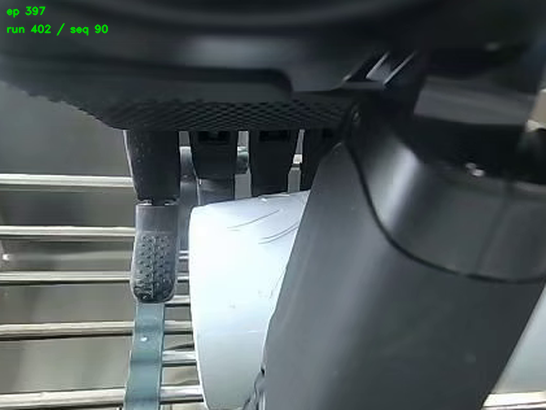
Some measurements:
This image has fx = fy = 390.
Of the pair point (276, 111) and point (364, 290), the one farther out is point (276, 111).
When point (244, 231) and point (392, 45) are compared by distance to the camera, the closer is point (392, 45).
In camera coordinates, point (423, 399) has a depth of 6.4 centimeters.
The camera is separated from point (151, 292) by 13.3 centimeters.
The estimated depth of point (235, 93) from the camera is 6.3 centimeters.
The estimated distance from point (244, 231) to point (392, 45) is 7.5 centimeters.
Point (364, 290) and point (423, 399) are 2.1 centimeters apart.
